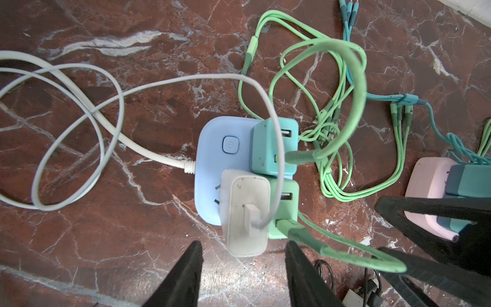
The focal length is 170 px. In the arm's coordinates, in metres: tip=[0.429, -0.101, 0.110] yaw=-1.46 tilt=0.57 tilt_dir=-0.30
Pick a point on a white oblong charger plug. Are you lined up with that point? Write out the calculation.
White oblong charger plug: at (245, 212)
Spot straight below the gripper: (239, 245)
Offset right in the picture ≈ 0.004 m
Offset up in the picture ≈ 0.018 m
Picture right, in the arm's axes = (cos(yaw), sin(yaw)) = (cos(-1.46), sin(-1.46)) = (0.111, -0.994)
Picture up, in the arm's axes = (-sin(yaw), cos(yaw)) = (0.994, 0.111)
Move = offset right × picture right + offset up × picture up = 0.004 × (0.111, -0.994) + 0.018 × (0.994, 0.111) = (0.018, -0.002) m
Goal = tip + move = (0.429, -0.101) + (0.018, -0.002) = (0.447, -0.103) m
Length of the move = √(0.018² + (-0.002)²) = 0.018 m
Lined up (within 0.02 m)? 0.018 < 0.02, so yes
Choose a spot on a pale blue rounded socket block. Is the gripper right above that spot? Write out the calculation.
Pale blue rounded socket block: at (212, 149)
Spot straight below the gripper: (239, 245)
Offset right in the picture ≈ -0.012 m
Offset up in the picture ≈ 0.056 m
Picture right, in the arm's axes = (cos(yaw), sin(yaw)) = (cos(-1.46), sin(-1.46)) = (0.111, -0.994)
Picture up, in the arm's axes = (-sin(yaw), cos(yaw)) = (0.994, 0.111)
Move = offset right × picture right + offset up × picture up = -0.012 × (0.111, -0.994) + 0.056 × (0.994, 0.111) = (0.054, 0.018) m
Goal = tip + move = (0.429, -0.101) + (0.054, 0.018) = (0.483, -0.083) m
Length of the move = √(0.054² + 0.018²) = 0.057 m
Lined up (within 0.02 m)? 0.057 ≥ 0.02, so no
